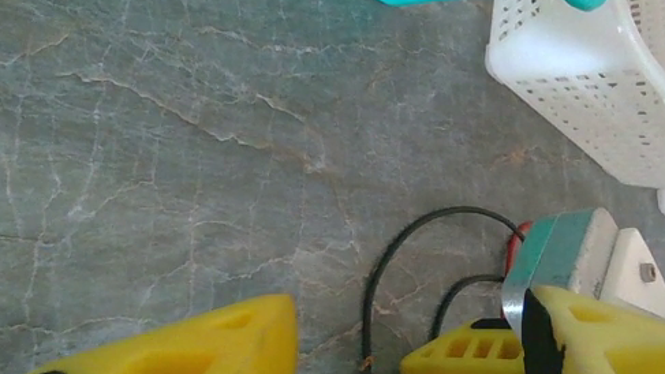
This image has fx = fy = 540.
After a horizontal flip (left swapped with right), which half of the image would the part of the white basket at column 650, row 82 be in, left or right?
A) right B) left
B

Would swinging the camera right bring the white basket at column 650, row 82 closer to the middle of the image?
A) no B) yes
B

